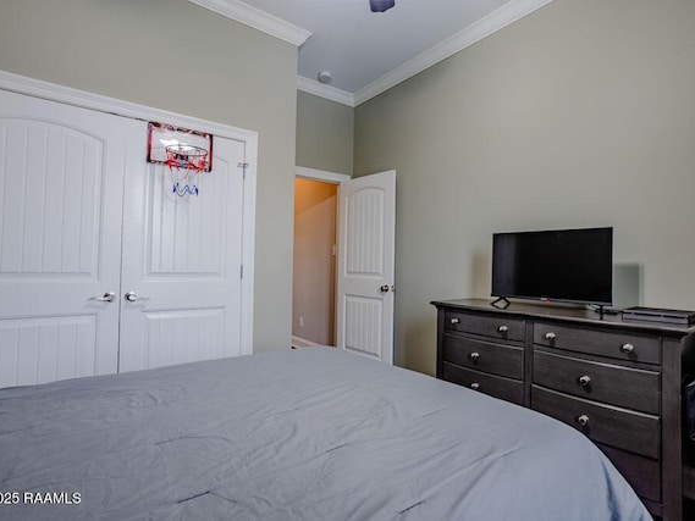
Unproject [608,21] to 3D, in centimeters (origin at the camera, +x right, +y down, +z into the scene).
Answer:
(162, -148, 224)

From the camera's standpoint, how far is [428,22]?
294 cm

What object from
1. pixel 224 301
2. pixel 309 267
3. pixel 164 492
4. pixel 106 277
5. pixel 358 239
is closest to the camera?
pixel 164 492

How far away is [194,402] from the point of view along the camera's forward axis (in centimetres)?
120

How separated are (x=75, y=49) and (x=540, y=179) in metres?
3.07

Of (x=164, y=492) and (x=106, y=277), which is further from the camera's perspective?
(x=106, y=277)

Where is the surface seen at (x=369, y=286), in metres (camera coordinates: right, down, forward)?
(0.23, 0.26, 3.74)

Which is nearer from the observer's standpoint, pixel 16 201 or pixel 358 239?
pixel 16 201

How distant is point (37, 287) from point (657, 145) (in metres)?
3.58

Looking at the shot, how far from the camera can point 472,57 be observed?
10.0ft

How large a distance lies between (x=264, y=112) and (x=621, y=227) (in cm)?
264

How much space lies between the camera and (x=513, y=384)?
6.91 feet

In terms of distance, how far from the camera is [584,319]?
71.3 inches

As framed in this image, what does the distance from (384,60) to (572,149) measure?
1.96 metres

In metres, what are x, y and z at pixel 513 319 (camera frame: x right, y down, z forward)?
(0.96, 0.34, 2.11)

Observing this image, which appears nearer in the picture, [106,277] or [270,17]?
[106,277]

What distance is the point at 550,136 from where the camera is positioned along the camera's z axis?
8.30 feet

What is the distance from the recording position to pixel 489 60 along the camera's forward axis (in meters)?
2.93

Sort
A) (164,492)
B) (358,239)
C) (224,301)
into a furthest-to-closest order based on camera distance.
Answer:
(358,239) → (224,301) → (164,492)

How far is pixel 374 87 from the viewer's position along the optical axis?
3.98 meters

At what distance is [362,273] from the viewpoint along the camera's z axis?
3844 mm

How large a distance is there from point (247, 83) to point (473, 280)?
2367 mm

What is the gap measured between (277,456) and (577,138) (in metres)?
2.57
